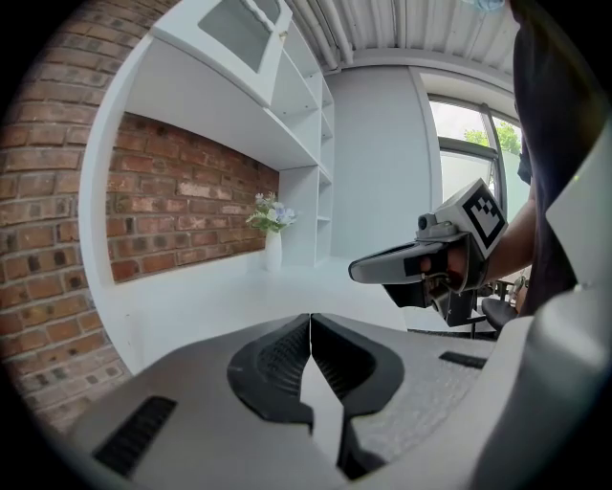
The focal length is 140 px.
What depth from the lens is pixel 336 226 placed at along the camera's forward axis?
1.224 metres

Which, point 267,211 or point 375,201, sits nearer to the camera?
point 267,211

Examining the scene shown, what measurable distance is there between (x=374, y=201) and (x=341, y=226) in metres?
0.340

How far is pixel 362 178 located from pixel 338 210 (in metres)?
0.340

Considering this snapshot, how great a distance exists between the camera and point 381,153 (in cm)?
102.1

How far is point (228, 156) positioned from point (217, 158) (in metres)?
0.056

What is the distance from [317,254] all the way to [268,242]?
1.456 feet

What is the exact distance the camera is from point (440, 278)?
13.4cm

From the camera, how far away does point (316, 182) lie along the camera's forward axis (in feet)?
2.215

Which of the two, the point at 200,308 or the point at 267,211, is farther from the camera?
the point at 267,211

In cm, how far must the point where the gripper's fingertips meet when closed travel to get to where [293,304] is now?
30.9

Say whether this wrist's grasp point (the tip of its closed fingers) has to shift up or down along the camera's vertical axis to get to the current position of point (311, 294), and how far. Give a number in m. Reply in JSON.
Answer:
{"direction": "down", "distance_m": 0.112}

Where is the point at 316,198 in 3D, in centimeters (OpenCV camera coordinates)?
(4.3, -22.1, 68.5)

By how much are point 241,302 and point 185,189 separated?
42.6 centimetres

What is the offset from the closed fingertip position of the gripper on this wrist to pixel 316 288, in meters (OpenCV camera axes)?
(0.023, 0.106, 0.390)

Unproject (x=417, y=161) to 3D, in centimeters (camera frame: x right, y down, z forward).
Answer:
(90.2, -68.4, 92.7)

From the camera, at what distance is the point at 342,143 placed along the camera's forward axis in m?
1.115

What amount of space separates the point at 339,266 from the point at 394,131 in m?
1.249

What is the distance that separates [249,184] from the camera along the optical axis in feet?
2.184

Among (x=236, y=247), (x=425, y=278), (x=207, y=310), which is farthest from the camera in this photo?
(x=236, y=247)

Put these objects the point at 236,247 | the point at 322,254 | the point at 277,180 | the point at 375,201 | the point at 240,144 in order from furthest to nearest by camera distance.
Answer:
1. the point at 375,201
2. the point at 322,254
3. the point at 277,180
4. the point at 236,247
5. the point at 240,144

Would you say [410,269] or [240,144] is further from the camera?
[240,144]

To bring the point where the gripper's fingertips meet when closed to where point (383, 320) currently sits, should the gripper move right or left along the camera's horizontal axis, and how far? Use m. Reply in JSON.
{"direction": "right", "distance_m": 0.188}

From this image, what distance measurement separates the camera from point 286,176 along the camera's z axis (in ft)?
2.390

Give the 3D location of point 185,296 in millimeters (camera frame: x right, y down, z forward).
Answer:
(-375, 160, 347)

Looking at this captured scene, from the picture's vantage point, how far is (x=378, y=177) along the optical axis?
1.058 m

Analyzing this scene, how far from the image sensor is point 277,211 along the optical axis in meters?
0.526
